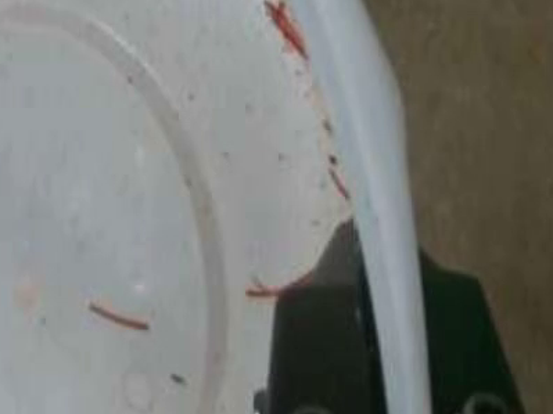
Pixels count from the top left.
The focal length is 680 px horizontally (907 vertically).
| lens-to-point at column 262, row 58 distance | 16 cm |
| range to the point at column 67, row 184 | 19 cm |
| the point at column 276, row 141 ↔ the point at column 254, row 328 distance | 4 cm |
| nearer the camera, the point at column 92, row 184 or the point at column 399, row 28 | the point at column 92, row 184 |
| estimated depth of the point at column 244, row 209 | 17 cm |
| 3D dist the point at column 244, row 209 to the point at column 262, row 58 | 3 cm |
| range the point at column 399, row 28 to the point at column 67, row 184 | 58 cm |
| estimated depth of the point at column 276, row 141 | 16 cm |
